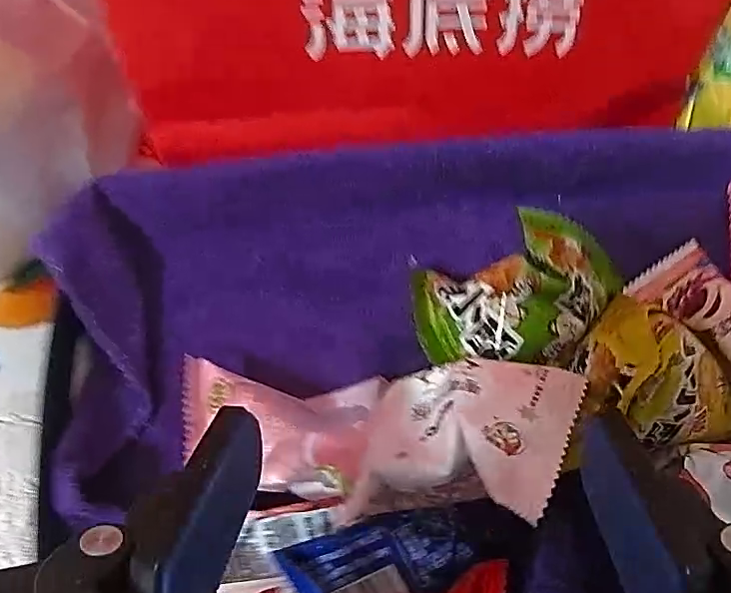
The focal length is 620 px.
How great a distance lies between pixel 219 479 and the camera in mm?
94

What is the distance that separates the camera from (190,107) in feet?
0.703

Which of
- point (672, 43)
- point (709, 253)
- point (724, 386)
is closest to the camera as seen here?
point (724, 386)

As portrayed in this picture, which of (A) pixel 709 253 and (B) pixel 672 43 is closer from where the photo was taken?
(B) pixel 672 43

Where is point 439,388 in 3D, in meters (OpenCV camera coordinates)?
(0.019, 0.024, 0.158)

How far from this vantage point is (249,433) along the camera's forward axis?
10.9 cm

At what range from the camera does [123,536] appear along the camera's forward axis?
79mm

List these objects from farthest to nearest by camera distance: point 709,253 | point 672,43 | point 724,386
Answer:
point 709,253 > point 672,43 > point 724,386

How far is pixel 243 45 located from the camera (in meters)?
0.193

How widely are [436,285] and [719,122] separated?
6.32 inches

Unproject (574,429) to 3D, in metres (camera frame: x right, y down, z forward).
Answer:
(0.054, 0.035, 0.151)

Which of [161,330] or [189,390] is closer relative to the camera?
[189,390]

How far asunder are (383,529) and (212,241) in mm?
135

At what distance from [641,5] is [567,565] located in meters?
0.188

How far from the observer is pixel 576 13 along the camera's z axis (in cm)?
18.6

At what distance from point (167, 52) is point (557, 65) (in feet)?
0.458

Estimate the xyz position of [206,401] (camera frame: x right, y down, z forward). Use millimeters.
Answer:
(-52, 34, 192)

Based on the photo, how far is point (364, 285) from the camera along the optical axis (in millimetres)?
237

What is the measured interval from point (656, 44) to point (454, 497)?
0.574 feet

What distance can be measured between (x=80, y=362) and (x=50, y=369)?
0.013 m

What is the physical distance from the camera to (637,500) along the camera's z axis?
0.272ft

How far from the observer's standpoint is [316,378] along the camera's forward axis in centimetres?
21.8
